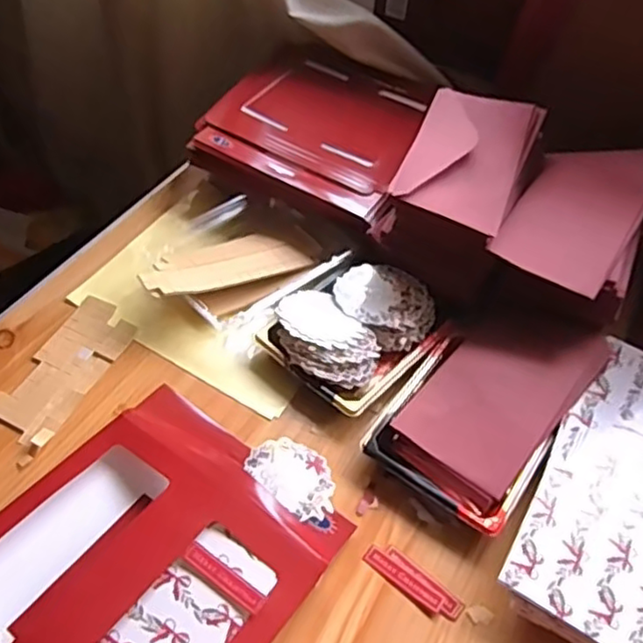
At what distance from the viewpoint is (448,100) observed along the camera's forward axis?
0.67 m

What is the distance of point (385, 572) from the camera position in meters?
0.46

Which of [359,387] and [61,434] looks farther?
[359,387]

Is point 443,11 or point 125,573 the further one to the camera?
point 443,11

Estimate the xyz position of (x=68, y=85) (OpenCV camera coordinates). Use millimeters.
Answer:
(-443, -407, 1106)

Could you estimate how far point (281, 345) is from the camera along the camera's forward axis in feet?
1.81

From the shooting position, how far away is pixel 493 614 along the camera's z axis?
453mm

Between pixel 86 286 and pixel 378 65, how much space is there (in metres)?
0.42

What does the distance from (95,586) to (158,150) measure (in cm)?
77.7

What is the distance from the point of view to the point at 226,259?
0.61m

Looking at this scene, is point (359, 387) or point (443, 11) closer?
point (359, 387)

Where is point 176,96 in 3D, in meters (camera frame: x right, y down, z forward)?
(-0.223, -0.334, 0.978)

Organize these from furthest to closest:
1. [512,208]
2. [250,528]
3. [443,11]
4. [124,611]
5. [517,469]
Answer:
1. [443,11]
2. [512,208]
3. [517,469]
4. [250,528]
5. [124,611]

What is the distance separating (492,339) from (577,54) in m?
0.33

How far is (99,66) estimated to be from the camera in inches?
42.51

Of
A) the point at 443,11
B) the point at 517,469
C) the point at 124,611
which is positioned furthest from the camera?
the point at 443,11

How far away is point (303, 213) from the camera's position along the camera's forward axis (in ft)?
2.20

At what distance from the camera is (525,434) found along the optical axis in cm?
52.9

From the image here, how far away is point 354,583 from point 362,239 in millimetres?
314

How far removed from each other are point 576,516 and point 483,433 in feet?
0.29

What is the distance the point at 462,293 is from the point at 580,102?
10.78 inches

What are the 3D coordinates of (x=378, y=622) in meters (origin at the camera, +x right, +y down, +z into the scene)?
(0.035, 0.201, 0.436)

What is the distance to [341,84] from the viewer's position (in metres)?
0.79
